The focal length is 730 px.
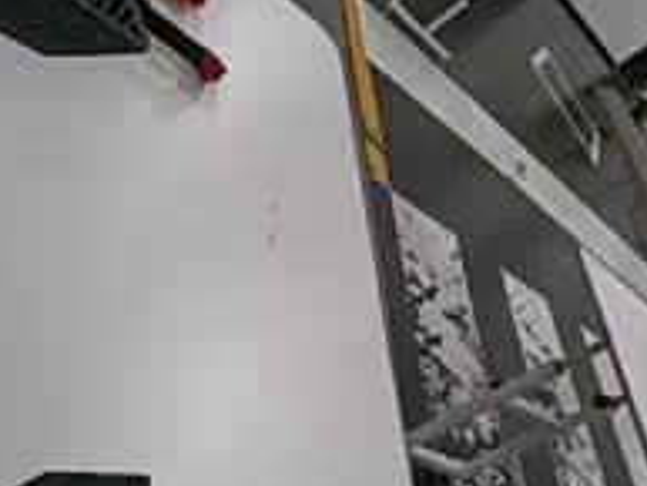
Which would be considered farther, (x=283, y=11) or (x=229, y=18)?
(x=283, y=11)

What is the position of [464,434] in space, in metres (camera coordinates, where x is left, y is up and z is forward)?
(-0.435, -0.587, 2.186)

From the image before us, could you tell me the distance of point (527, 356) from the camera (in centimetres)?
278.2

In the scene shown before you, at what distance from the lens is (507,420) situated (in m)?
2.453

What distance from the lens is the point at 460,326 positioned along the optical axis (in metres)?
2.505

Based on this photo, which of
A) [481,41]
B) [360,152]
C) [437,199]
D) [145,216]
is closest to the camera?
[145,216]

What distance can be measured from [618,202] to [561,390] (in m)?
3.268

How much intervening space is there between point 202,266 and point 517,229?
309.7 centimetres

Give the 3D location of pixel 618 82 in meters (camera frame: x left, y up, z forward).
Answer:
(-3.162, 1.728, 7.488)

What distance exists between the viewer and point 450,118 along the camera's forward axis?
3.567m

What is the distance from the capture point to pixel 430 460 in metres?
1.844

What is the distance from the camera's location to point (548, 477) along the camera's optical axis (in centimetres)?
240.8

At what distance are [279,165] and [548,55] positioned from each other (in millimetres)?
6388

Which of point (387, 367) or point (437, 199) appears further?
point (437, 199)

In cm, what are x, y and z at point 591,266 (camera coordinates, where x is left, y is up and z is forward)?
(-53.5, -4.7, 139.4)

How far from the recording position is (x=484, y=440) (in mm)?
2245

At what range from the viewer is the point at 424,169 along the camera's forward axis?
299.1cm

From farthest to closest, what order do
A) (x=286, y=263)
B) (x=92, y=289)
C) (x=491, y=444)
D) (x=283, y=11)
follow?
(x=491, y=444)
(x=283, y=11)
(x=286, y=263)
(x=92, y=289)

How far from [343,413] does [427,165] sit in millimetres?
2537

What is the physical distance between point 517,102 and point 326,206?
4.337m

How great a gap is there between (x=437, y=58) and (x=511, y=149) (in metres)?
0.679

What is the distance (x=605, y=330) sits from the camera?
1275 mm

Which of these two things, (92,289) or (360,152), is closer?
(92,289)
